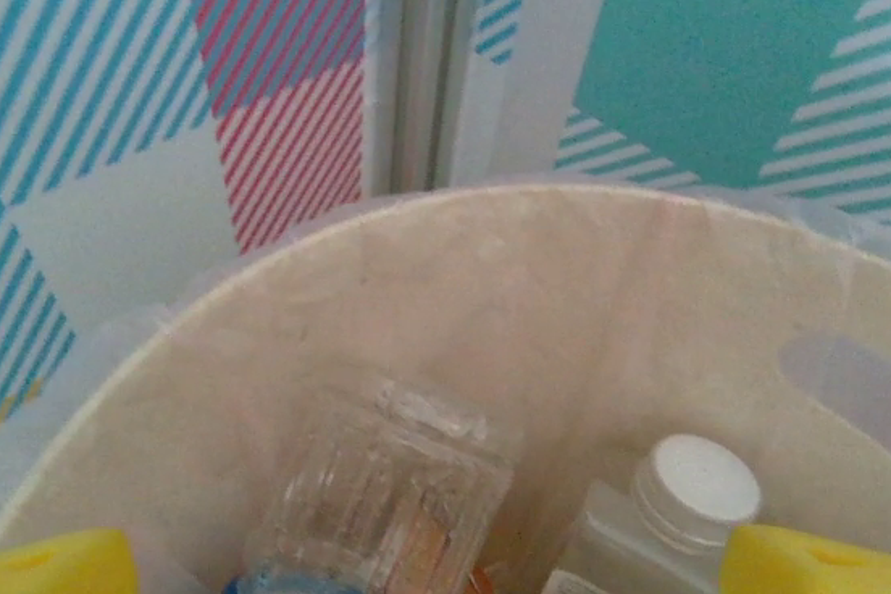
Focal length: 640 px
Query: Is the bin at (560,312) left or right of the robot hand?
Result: Right
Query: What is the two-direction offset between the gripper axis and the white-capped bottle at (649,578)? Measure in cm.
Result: Right: 8 centimeters, down: 10 centimeters
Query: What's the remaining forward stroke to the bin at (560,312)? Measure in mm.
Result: Around 118 millimeters
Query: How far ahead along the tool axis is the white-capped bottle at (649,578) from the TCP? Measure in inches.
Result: Around 4 inches
